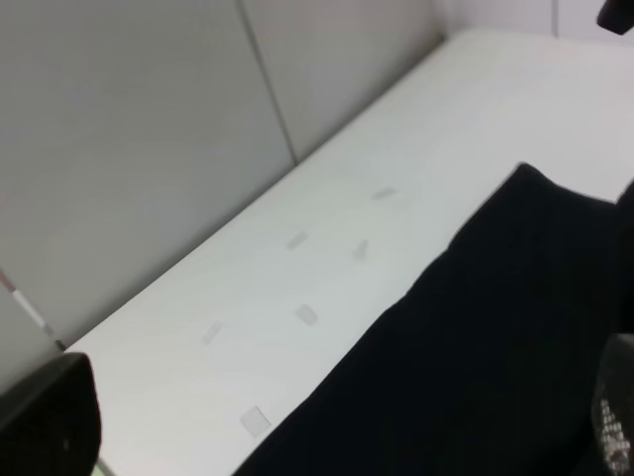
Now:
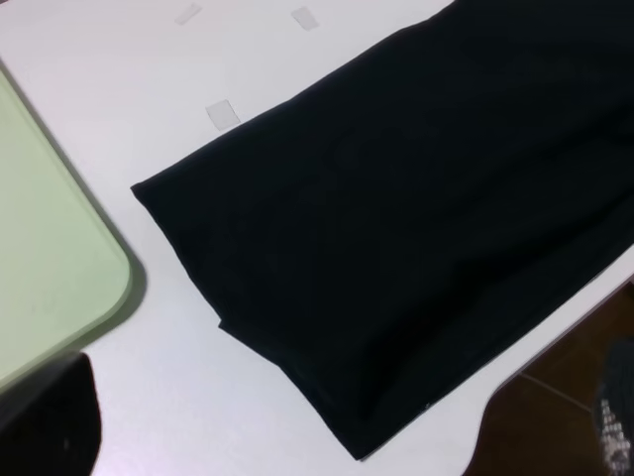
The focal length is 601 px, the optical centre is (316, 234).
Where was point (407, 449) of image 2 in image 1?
out of view
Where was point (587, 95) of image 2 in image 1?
[549, 337]
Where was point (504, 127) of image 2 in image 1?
[490, 385]
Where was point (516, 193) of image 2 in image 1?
[519, 447]
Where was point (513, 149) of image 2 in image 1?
[504, 404]
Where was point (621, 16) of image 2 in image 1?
[553, 258]
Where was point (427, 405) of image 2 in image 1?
out of view
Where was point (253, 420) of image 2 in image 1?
out of view
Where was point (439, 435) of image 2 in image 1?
out of view
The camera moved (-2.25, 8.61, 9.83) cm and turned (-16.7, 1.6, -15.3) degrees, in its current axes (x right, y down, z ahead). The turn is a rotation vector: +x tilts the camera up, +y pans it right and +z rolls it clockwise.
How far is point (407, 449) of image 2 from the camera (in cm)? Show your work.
Match in image 1: out of view, so can't triangulate
Depth: about 34.5 cm
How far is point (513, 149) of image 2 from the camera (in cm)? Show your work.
Match in image 1: (504, 404)
Lens distortion: small
With the camera's turn undone = (504, 404) rotated by (16.7, -1.6, 15.3) degrees = (451, 264)
Disparity in y = 264 - 149 = 115 px
Pixels from centre = 264 - 234 = 30 px
Depth = (focal length * move down - pixels from centre * move ahead) / disparity = (601 * 8.61 - 30 * 9.83) / 115 = (5174.61 - 294.9) / 115 = 4879.71 / 115 = 42.4 cm
